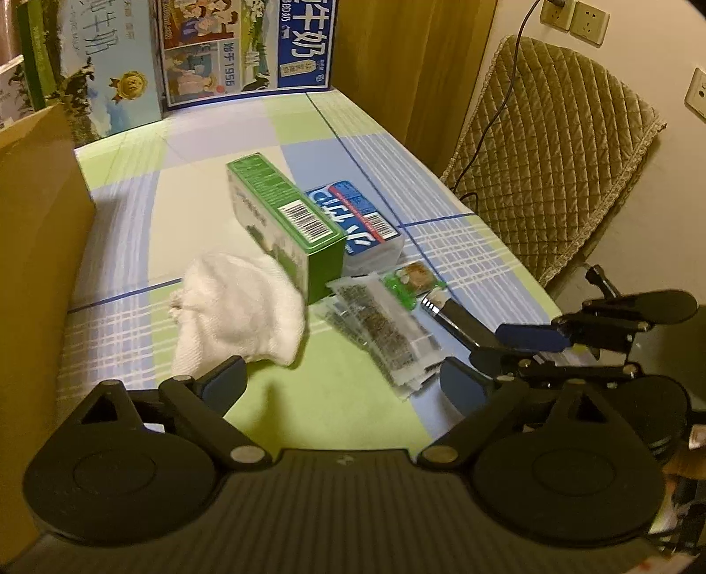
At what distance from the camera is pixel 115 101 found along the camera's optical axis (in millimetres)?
339

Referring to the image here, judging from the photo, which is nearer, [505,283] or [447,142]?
[505,283]

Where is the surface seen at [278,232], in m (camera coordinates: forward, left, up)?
(0.209, 0.043, 0.031)

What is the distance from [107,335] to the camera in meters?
0.191

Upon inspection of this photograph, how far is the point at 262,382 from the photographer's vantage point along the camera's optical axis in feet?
0.619

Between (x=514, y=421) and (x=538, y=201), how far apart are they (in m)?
0.690

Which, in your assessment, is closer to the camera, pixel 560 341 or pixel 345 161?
pixel 560 341

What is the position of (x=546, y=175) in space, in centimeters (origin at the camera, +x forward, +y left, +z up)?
(58.0, -42.7, 22.1)

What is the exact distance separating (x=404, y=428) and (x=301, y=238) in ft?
0.419

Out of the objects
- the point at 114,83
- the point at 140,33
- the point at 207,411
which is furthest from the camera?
the point at 114,83

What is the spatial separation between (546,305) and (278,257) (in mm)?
227

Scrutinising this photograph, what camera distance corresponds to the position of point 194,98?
43.0 cm

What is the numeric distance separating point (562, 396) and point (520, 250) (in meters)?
0.718

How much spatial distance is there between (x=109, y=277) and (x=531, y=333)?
0.319 m

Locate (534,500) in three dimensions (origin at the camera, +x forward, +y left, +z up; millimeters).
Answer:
(41, -33, -39)

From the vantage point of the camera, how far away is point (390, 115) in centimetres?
72.1

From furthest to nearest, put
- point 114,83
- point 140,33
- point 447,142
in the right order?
point 447,142
point 114,83
point 140,33

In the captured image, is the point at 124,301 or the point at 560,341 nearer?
the point at 560,341

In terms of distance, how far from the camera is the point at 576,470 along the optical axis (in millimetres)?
45

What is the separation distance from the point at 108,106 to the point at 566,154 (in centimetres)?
81.2

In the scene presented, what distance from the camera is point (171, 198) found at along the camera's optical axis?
0.949 ft

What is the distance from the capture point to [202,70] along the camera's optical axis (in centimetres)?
40.1

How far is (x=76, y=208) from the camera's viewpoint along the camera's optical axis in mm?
222
